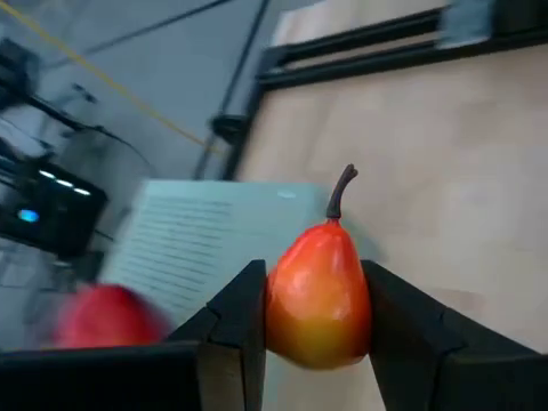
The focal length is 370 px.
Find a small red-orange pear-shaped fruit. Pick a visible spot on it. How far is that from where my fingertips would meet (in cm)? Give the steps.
Where the fingertips would meet: at (314, 273), depth: about 11.0 cm
Small red-orange pear-shaped fruit: at (320, 290), depth: about 8.5 cm
Forward = object depth - fingertip depth = 8.5 - 11.0 = -2.5 cm
Right of the fingertips: about -0.1 cm
Down from the fingertips: about 0.0 cm
Straight-line distance = sqrt(forward^2 + right^2 + down^2) = sqrt((-2.5)^2 + (-0.1)^2 + 0.0^2) = 2.5 cm
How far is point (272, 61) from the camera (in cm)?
61.1
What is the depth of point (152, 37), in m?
3.05
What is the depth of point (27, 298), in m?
2.43
